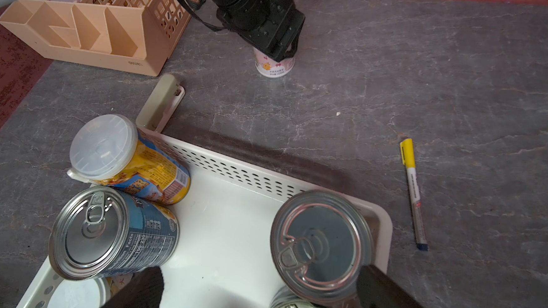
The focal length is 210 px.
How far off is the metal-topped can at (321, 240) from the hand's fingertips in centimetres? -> 10.6cm.
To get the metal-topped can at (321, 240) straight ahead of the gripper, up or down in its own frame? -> Down.
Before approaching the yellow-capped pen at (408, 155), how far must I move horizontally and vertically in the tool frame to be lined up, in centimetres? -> 21.2cm to the right / 4.1cm down.
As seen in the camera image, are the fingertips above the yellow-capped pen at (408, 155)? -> No.
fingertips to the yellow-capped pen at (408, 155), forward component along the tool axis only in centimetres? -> 20.9cm.
